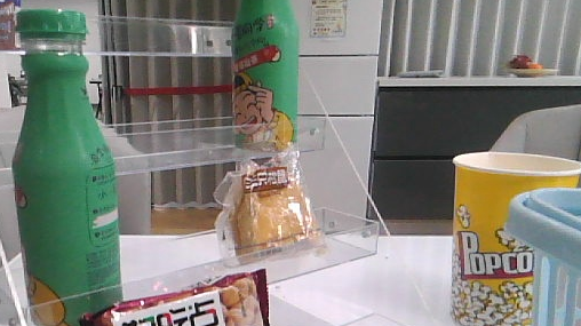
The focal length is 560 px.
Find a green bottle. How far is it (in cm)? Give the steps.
Pixel: (63, 159)
Edges: (14, 174), (113, 164)
Apparent size = sqrt((113 - 14)^2 + (174 - 164)^2) = 100 px
Real size: about 6.2 cm
Depth = focal length * real size / apparent size = 560 * 6.2 / 100 = 34.7 cm
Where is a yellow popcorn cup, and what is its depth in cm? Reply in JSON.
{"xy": [492, 264], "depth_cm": 56.6}
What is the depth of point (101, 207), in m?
0.372
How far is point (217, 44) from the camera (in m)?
0.572
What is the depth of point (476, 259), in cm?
57.5
